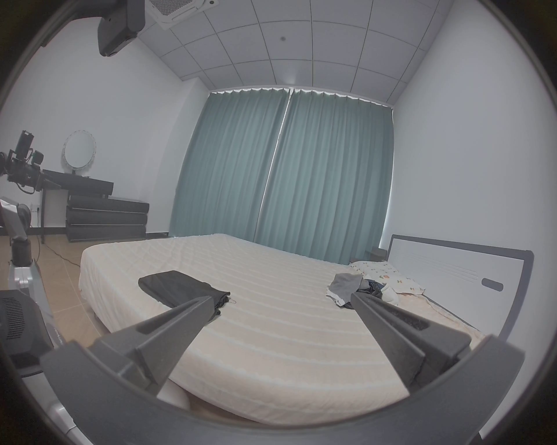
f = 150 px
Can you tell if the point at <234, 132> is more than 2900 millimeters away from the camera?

No.

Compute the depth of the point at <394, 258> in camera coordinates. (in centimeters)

131.9 centimeters.

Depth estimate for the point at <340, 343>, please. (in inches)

15.2 inches.

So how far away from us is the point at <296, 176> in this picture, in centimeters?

199.8 centimeters.

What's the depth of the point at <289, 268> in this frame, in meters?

1.097 meters.

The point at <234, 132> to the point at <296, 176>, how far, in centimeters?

128.6 centimeters.

